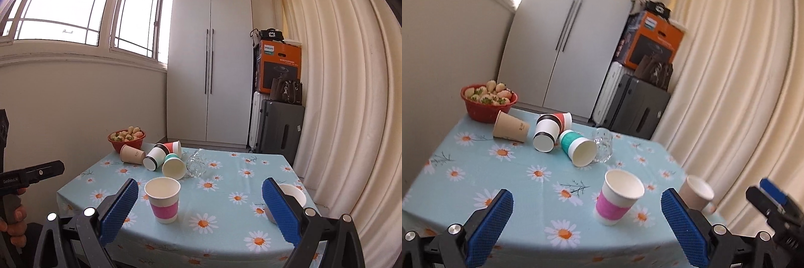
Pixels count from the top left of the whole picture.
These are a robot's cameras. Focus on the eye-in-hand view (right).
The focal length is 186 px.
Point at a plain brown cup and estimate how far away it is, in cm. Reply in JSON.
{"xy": [511, 127], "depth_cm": 42.9}
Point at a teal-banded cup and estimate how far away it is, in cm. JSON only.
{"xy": [578, 146], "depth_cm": 43.8}
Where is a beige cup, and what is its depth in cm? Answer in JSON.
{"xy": [697, 192], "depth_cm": 40.4}
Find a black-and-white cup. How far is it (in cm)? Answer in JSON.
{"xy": [545, 130], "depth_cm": 45.7}
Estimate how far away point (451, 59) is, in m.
0.648
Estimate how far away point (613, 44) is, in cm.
160.1
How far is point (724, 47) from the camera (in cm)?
91.5
